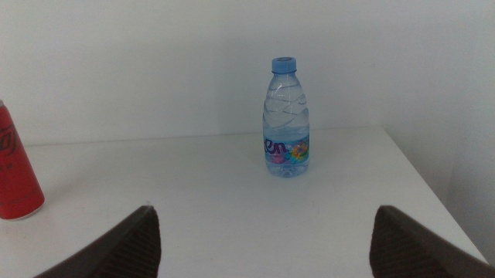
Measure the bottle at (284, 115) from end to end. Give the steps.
True span ~ 16.6 cm
Opposite edges: (282, 57), (288, 176)
Apparent span = sqrt((288 - 282)**2 + (176 - 57)**2) = 119 px
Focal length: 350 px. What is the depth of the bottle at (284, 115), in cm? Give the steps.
Depth = focal length * true span / apparent span = 350 * 16.6 / 119 = 48.8 cm
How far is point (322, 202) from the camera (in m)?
0.454
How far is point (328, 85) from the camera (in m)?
0.617
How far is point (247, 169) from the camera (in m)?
0.545
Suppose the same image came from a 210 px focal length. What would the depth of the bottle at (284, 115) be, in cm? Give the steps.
Depth = focal length * true span / apparent span = 210 * 16.6 / 119 = 29.3 cm
